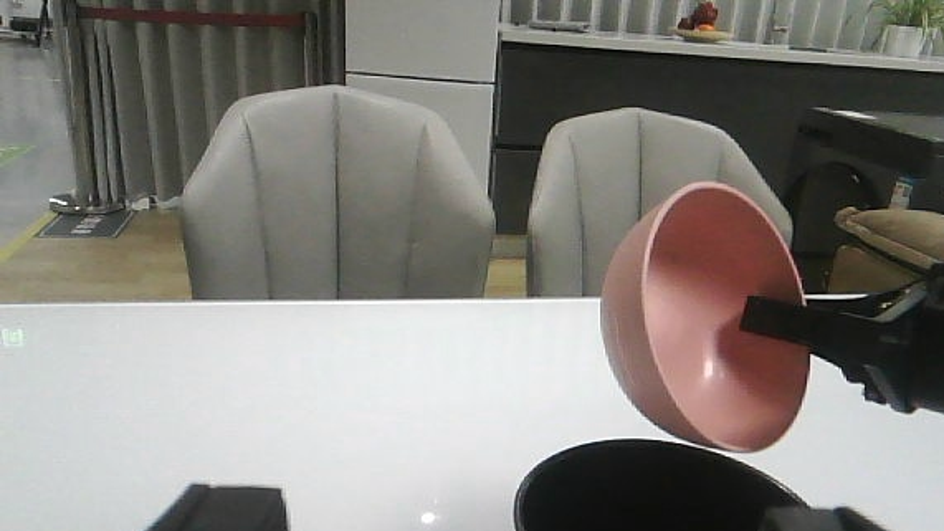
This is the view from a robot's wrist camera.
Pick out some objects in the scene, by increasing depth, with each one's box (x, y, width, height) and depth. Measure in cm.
beige upholstered chair: [182, 86, 312, 213]; 133.3 cm
beige upholstered chair: [527, 108, 265, 188]; 139.4 cm

